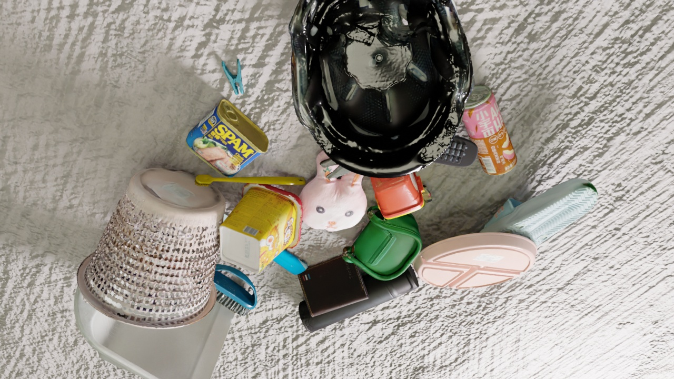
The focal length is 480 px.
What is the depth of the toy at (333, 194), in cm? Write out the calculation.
Opposite edges: (322, 150), (322, 229)
Real size across the line of sight ≈ 13.7 cm
Apparent size = 229 - 150 = 79 px
Distance from the camera = focal length * real size / apparent size = 480 * 13.7 / 79 = 83.2 cm
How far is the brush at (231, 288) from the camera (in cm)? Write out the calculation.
Opposite edges: (235, 267), (235, 313)
Real size across the line of sight ≈ 9.0 cm
Apparent size = 313 - 267 = 46 px
Distance from the camera = focal length * real size / apparent size = 480 * 9.0 / 46 = 93.9 cm
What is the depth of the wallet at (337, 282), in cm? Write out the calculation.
Opposite edges: (303, 295), (361, 275)
Real size across the line of sight ≈ 12.1 cm
Apparent size = sqrt((361 - 303)^2 + (295 - 275)^2) = 61 px
Distance from the camera = focal length * real size / apparent size = 480 * 12.1 / 61 = 95.2 cm
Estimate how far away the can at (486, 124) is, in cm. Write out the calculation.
Opposite edges: (475, 85), (506, 172)
Real size across the line of sight ≈ 14.9 cm
Apparent size = sqrt((506 - 475)^2 + (172 - 85)^2) = 92 px
Distance from the camera = focal length * real size / apparent size = 480 * 14.9 / 92 = 77.7 cm
